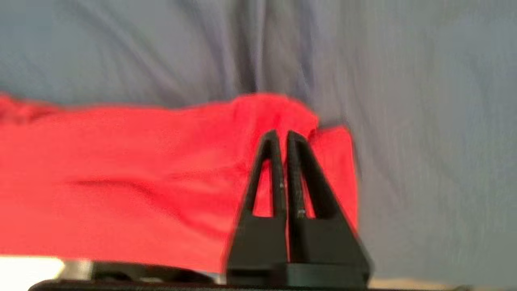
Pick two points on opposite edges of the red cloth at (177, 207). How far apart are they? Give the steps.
Real span: about 13.5 cm
Opposite edges: (177, 109), (178, 265)
Span in pixels = sqrt((178 - 177)^2 + (265 - 109)^2) = 156 px
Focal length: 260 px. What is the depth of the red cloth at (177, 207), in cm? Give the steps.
Depth = focal length * real span / span in pixels = 260 * 13.5 / 156 = 22.5 cm
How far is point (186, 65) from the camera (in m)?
0.23
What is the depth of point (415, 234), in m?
0.23
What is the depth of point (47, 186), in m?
0.22
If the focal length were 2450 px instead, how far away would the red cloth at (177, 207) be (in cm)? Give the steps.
Depth = focal length * real span / span in pixels = 2450 * 13.5 / 156 = 212.0 cm
